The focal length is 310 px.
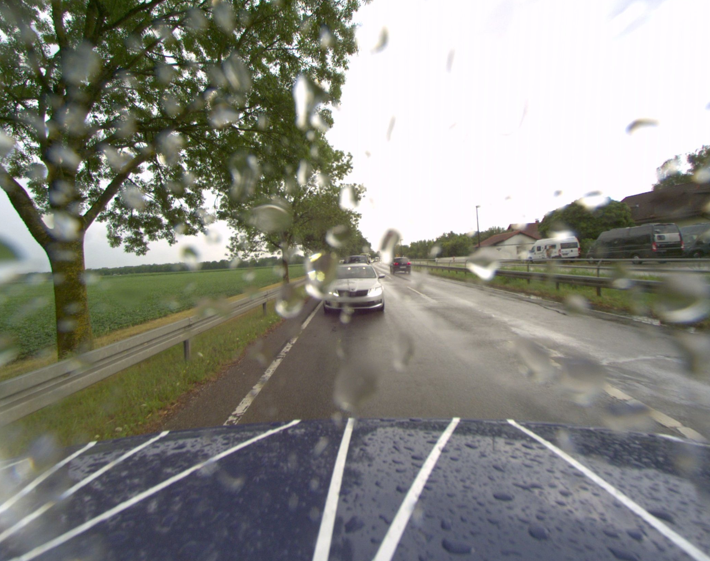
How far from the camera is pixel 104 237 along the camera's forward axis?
1040 cm

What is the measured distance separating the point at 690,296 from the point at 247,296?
23894 millimetres

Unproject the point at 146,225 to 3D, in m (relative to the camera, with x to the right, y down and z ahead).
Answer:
(-7.66, -2.04, 11.15)

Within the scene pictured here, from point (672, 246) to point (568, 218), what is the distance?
41.2 feet

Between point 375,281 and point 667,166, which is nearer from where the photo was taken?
point 375,281

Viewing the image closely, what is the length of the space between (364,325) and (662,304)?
24.4 feet

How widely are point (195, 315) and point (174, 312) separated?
12.9 ft

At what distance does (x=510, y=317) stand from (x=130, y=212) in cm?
1228

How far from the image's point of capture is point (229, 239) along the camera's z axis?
2343cm

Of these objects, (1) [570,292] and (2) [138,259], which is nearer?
(2) [138,259]

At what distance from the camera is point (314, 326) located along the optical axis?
26.3ft

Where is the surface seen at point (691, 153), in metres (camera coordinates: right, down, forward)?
(54.60, -20.60, 50.03)

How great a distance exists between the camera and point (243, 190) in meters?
10.2

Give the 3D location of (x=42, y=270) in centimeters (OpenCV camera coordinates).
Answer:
(-621, -21, 608)

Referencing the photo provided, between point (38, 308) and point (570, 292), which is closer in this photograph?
point (570, 292)

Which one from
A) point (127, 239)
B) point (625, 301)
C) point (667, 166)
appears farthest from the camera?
point (667, 166)

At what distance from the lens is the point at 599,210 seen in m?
31.5

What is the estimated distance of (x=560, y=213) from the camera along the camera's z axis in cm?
3467

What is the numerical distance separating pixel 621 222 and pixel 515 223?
103ft

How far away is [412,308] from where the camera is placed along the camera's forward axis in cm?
1005

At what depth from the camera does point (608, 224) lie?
31461mm

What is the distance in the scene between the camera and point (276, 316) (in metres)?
8.79

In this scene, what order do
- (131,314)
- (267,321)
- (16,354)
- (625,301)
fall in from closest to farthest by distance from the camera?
(267,321) → (625,301) → (16,354) → (131,314)
